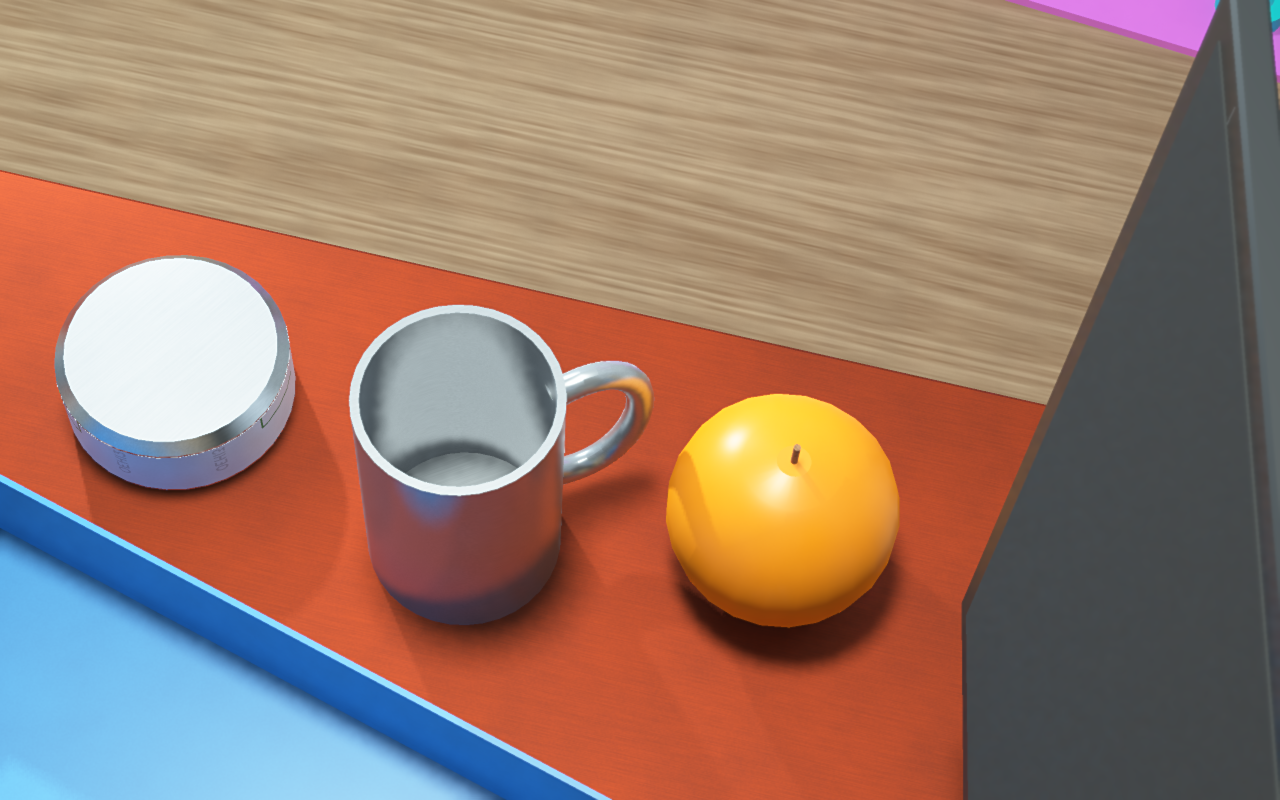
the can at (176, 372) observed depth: 830 millimetres
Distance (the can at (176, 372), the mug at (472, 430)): 109 millimetres
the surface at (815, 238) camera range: 1784 millimetres
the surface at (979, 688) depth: 684 millimetres
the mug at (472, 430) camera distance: 839 millimetres
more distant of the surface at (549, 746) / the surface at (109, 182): The surface at (109, 182)
